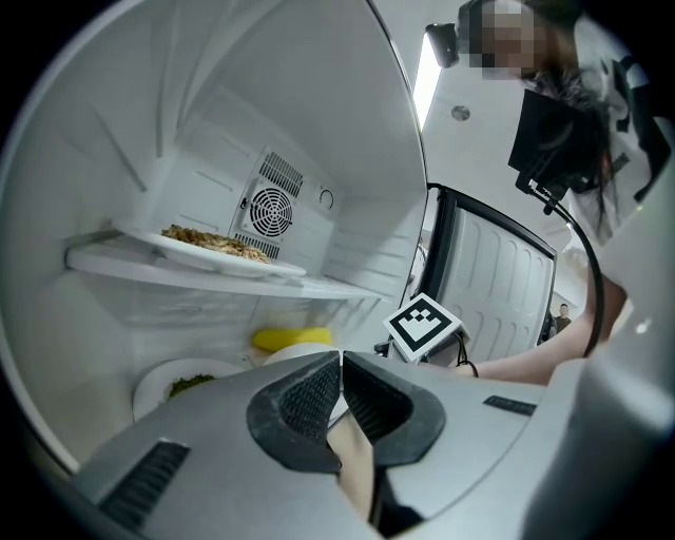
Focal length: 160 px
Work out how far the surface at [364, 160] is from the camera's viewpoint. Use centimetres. It's roughly 25.0 centimetres from the lens.
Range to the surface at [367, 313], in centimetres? I'd estimate 31.7 centimetres.
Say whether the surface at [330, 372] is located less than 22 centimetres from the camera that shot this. yes
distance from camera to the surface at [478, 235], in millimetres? I'd say 267 millimetres.
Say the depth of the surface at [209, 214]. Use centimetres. Somewhere near 17.4 centimetres.
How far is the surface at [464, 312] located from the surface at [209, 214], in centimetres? Estimated: 46.6 centimetres.
